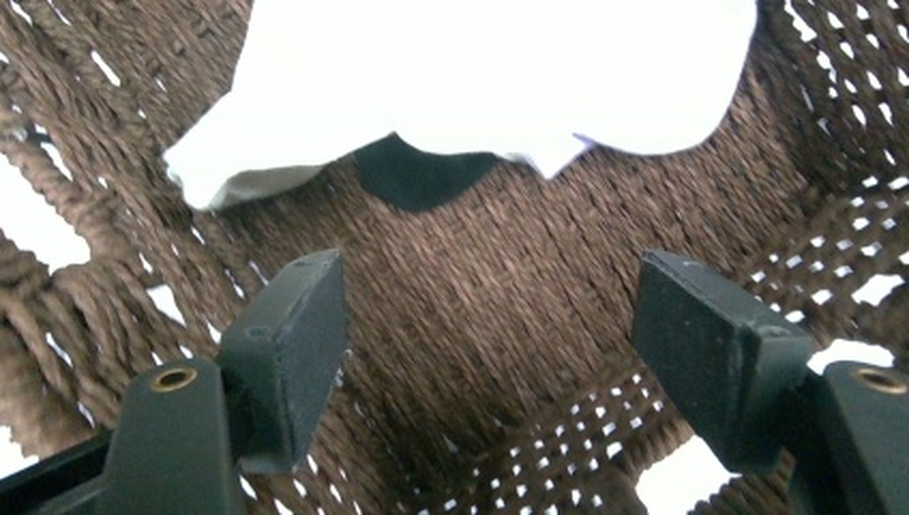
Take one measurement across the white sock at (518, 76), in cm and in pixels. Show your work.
True span ≈ 19.1 cm
Opposite edges: (217, 105), (742, 56)
Span in pixels = sqrt((742 - 217)^2 + (105 - 56)^2) = 527 px
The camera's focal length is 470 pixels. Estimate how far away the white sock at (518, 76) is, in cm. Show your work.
Distance from the camera = focal length * true span / span in pixels = 470 * 19.1 / 527 = 17.0 cm
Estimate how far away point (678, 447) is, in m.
0.149
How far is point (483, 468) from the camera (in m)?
0.203
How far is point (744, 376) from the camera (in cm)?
6.9
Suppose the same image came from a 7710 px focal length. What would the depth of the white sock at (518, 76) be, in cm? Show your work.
Distance from the camera = focal length * true span / span in pixels = 7710 * 19.1 / 527 = 279.4 cm
